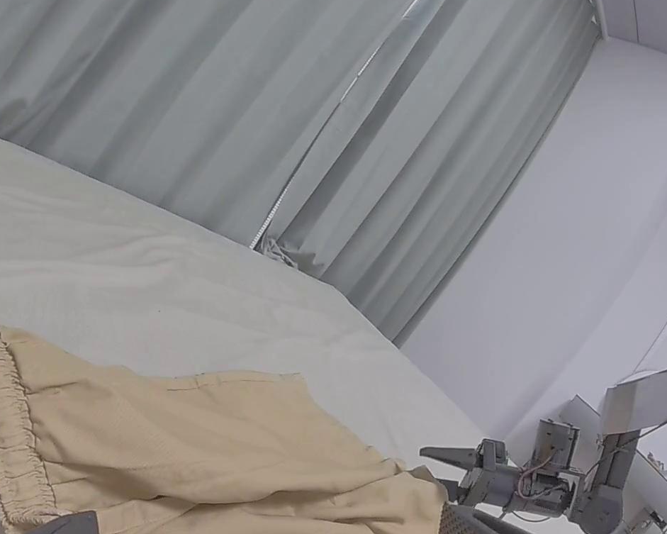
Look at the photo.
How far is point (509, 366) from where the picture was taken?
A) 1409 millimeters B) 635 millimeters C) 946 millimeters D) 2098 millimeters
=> D
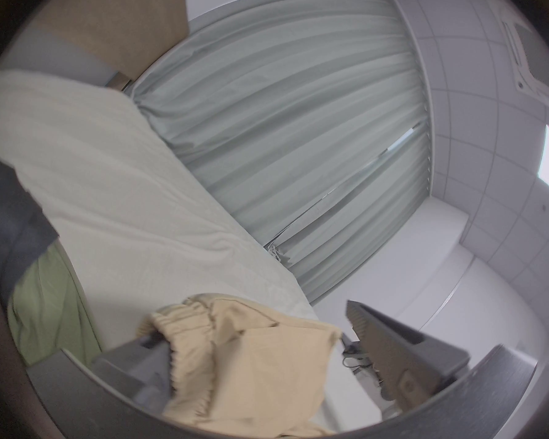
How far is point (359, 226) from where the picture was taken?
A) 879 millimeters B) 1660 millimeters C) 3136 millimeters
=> B
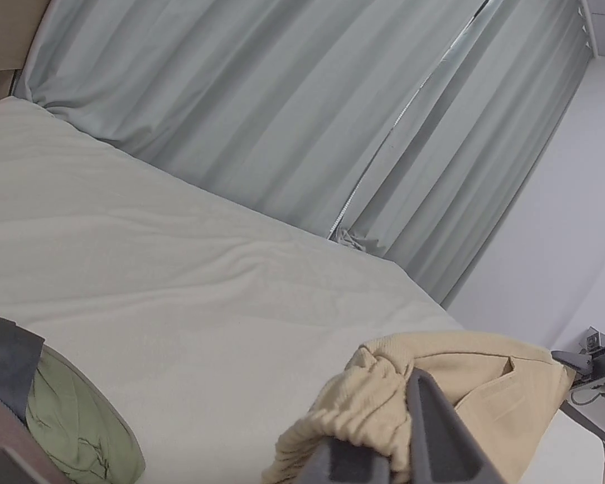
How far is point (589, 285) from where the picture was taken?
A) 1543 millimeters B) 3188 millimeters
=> A
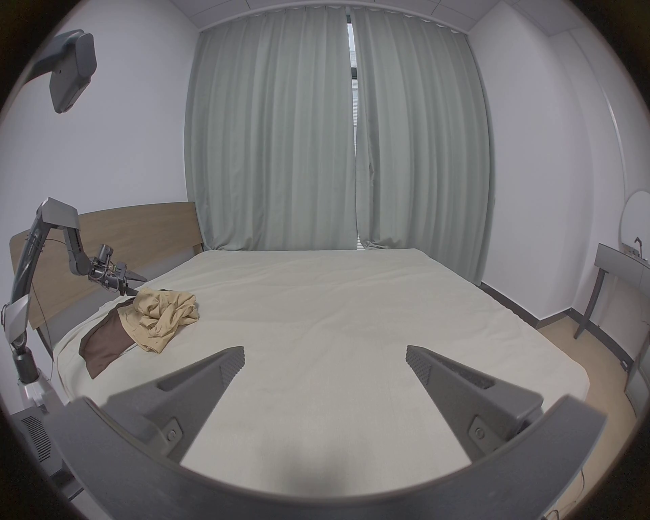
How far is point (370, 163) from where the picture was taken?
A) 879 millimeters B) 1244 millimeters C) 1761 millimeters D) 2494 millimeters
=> B
